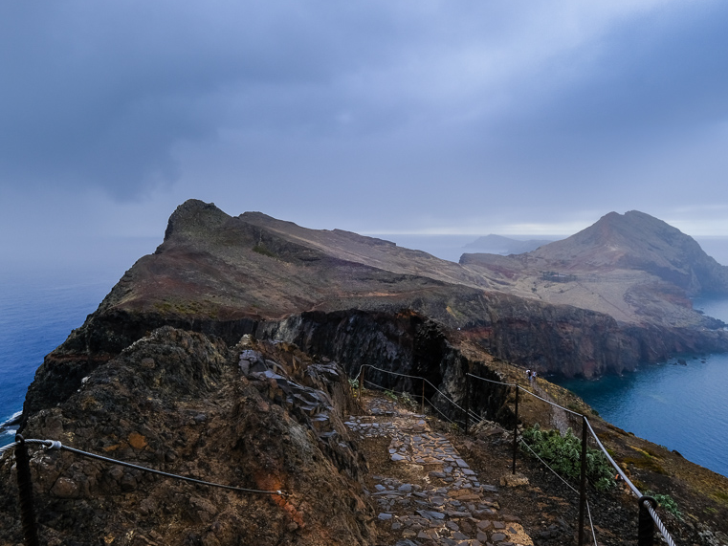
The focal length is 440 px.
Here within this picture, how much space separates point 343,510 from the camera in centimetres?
638

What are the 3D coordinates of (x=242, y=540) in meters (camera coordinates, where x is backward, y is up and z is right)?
(-5.26, -3.27, -1.48)

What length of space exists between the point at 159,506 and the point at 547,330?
68.4 metres

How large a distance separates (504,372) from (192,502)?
47.0 ft

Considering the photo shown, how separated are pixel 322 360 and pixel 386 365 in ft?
66.0

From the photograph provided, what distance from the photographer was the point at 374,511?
24.0ft

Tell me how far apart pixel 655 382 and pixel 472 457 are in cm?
6962

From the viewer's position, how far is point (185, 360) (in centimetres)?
859

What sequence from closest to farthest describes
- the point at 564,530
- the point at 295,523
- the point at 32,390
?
the point at 295,523 → the point at 564,530 → the point at 32,390

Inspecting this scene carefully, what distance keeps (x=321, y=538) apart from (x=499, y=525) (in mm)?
3186

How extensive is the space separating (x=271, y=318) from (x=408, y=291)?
65.0 ft

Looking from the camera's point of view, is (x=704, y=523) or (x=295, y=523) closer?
(x=295, y=523)

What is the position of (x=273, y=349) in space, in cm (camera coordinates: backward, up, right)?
(-1159, -207, -241)

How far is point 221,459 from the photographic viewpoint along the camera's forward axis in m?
6.32

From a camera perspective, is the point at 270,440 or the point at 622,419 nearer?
the point at 270,440

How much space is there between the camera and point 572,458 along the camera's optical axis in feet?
31.7

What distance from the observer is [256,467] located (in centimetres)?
618

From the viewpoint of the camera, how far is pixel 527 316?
2560 inches

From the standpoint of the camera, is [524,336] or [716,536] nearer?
[716,536]

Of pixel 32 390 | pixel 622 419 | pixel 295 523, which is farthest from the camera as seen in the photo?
pixel 622 419

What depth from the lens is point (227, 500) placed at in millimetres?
5742

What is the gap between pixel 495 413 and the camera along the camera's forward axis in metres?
15.7

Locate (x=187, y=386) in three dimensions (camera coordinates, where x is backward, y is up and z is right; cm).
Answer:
(-814, -215, -328)
